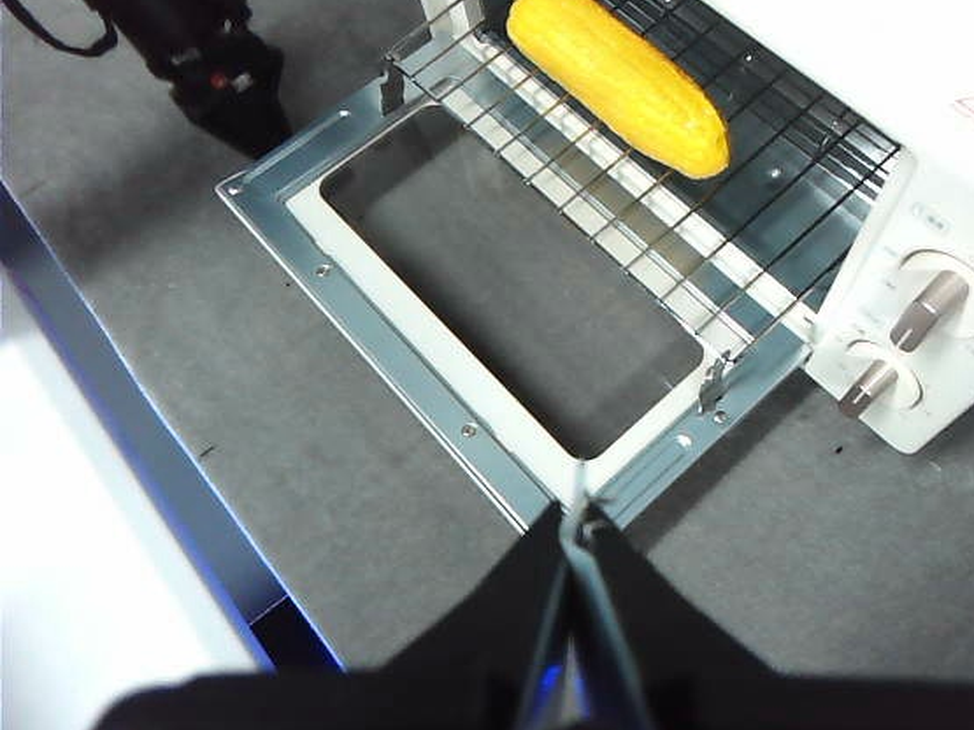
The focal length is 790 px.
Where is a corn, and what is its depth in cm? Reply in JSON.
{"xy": [618, 74], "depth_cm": 35.8}
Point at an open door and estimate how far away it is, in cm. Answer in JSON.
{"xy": [351, 265], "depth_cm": 42.0}
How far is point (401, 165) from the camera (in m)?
0.491
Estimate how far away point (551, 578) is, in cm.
10.1
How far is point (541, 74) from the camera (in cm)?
43.7
